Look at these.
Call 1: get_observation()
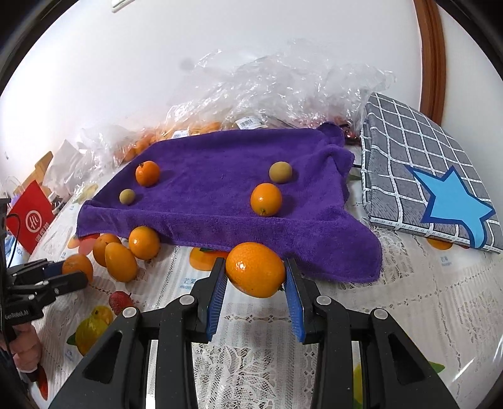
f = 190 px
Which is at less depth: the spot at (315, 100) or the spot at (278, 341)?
The spot at (278, 341) is closer.
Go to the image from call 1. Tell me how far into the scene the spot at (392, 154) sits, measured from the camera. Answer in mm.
It's 217 mm away.
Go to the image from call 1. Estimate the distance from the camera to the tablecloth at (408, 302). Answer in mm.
Close to 105 mm.
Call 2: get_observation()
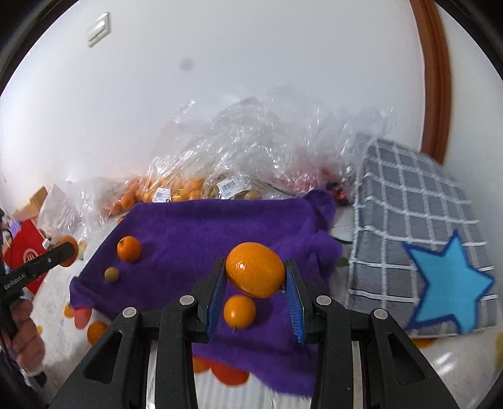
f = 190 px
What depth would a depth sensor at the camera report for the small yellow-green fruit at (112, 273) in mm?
221 mm or so.
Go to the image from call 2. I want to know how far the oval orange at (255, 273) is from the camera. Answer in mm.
Around 101 mm.
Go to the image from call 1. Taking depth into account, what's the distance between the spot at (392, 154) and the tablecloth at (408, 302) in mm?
The distance is about 204 mm.
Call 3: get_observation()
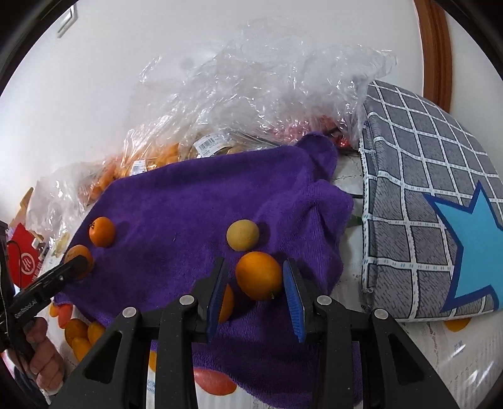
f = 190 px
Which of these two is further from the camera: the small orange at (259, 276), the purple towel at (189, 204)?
The purple towel is farther.
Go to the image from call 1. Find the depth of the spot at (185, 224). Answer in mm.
163 mm from the camera.
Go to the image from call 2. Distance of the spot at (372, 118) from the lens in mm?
Close to 238 mm.
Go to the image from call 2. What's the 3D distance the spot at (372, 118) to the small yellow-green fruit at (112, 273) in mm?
roughly 465 mm
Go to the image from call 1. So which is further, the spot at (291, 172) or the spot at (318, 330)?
The spot at (291, 172) lies farther out.
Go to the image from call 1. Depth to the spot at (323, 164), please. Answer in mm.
Looks like 205 mm.
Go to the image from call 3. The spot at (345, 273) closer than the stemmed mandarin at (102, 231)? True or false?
true
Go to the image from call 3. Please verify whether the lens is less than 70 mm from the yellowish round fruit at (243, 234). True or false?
false
